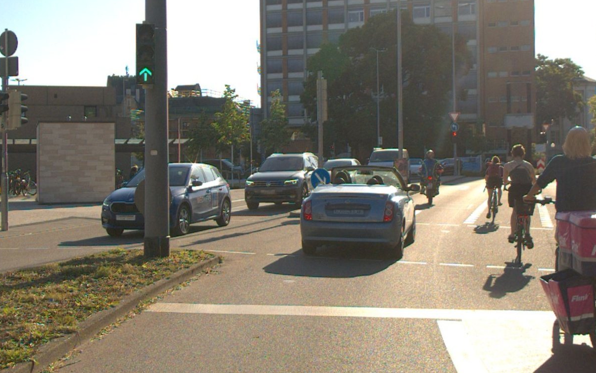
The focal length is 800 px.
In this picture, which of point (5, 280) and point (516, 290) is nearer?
point (5, 280)

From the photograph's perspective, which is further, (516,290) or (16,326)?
(516,290)

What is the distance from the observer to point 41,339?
626 centimetres

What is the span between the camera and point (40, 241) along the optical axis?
16.0 meters

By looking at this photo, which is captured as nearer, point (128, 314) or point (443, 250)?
point (128, 314)

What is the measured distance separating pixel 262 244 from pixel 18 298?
6.99m

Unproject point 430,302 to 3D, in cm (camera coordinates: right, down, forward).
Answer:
(145, 120, 899)

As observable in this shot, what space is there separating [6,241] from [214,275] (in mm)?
7475

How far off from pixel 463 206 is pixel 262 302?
18.3 metres

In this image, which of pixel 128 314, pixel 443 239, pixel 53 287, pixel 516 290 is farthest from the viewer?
pixel 443 239

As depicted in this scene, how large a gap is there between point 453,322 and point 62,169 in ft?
75.5

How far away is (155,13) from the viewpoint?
1115 cm

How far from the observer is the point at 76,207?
2662cm

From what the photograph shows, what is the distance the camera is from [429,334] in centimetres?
736

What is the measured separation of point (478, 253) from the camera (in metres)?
13.6

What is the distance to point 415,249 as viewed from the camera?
46.4 ft

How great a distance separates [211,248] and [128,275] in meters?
4.12

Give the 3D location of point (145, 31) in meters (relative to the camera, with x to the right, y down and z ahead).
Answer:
(-2.10, -2.03, 10.87)

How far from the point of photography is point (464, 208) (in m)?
24.7

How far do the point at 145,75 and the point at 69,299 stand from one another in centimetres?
396

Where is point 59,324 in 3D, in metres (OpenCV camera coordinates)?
(-2.04, 1.13, 6.82)

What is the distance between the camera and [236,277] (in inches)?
412

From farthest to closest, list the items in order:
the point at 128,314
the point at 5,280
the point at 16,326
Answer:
the point at 5,280 > the point at 128,314 > the point at 16,326
